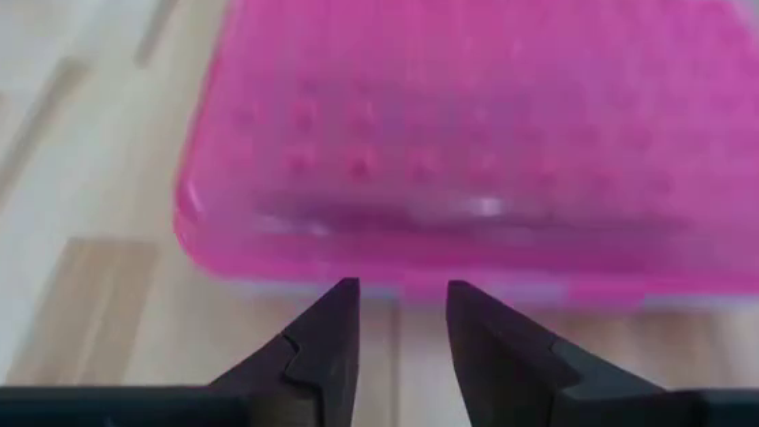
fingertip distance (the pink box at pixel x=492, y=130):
6.1cm.
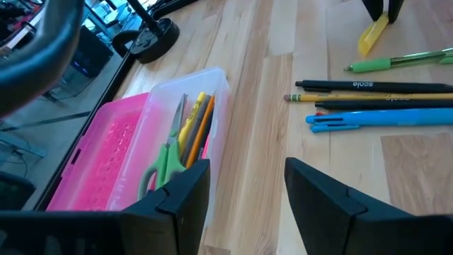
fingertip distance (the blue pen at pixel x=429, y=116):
18.1cm.
